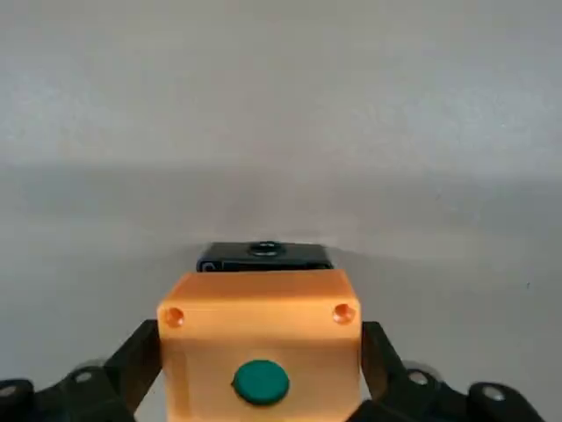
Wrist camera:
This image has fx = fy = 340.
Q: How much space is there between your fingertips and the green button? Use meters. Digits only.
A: 0.031
